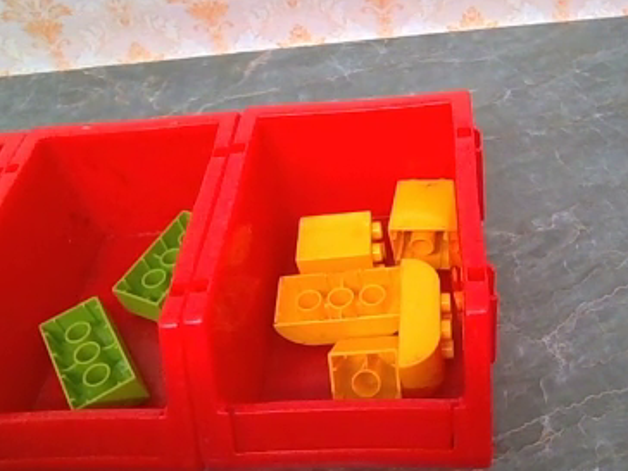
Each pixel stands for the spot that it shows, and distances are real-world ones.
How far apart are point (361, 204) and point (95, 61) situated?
34.7 centimetres

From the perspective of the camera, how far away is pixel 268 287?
13.56 inches

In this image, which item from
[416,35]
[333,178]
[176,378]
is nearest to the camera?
[176,378]

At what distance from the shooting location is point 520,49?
0.496 meters

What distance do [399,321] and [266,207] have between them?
0.091m

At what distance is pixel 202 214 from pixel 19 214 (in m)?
0.109

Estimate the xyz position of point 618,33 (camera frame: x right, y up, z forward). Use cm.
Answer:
(22.6, 15.1, 48.5)

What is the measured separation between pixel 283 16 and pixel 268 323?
0.322 metres

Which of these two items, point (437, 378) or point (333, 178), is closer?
point (437, 378)

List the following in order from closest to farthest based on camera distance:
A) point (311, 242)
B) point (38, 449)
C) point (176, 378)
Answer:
point (176, 378)
point (38, 449)
point (311, 242)

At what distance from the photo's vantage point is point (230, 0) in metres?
0.572

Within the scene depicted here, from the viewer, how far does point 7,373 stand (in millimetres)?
345

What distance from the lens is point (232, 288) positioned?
303mm

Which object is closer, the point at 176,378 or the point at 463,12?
the point at 176,378

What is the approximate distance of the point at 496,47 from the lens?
0.504 m

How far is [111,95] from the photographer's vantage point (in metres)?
0.564

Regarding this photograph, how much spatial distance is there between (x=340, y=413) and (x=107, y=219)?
223 mm

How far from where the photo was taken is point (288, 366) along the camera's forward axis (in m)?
0.337

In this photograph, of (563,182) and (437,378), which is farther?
(563,182)

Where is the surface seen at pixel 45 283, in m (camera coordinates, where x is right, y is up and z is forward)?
(-0.141, -0.027, 0.381)

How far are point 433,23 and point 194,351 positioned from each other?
0.386 meters

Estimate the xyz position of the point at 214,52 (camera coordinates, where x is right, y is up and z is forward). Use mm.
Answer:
(-82, 155, 606)

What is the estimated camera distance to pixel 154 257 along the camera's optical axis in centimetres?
39.1
